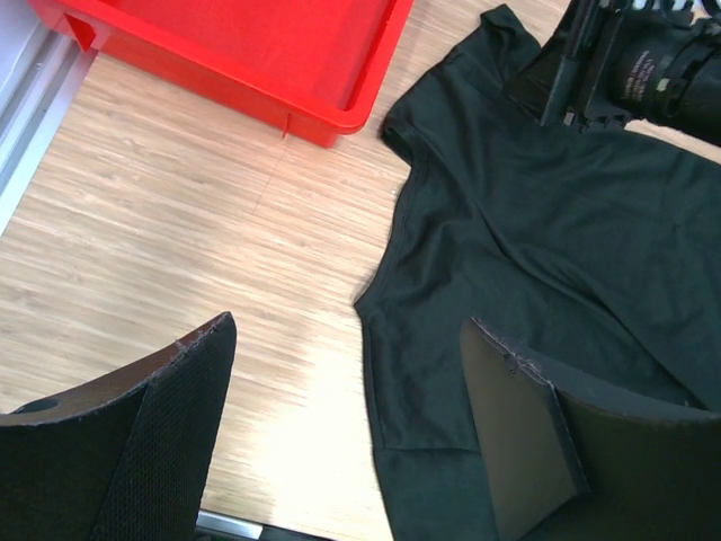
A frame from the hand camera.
Could you tell me how far apart the shirt at [423, 389] and point [439, 429] really are? 3.7 cm
Taking 60 cm as the threshold, is the shirt at [423, 389] beyond it from the camera? no
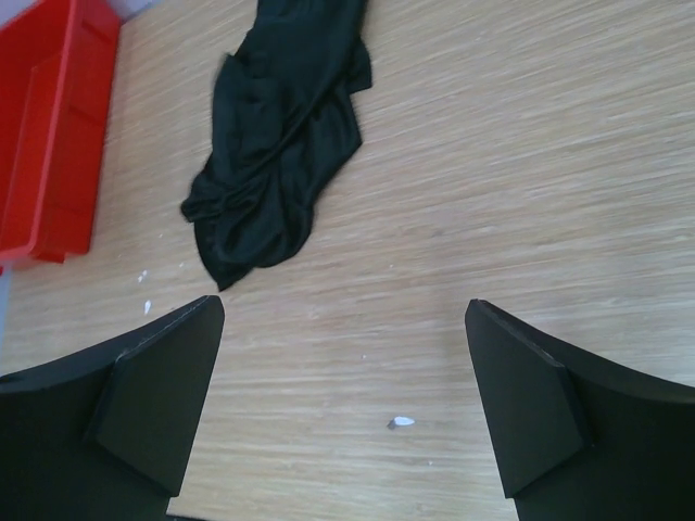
Could you tell me how far apart the red tray at [49, 141] and the black t-shirt at [277, 163] really are? 35.0 cm
Taking 70 cm as the threshold, is point [384, 83] beyond it from the camera? no
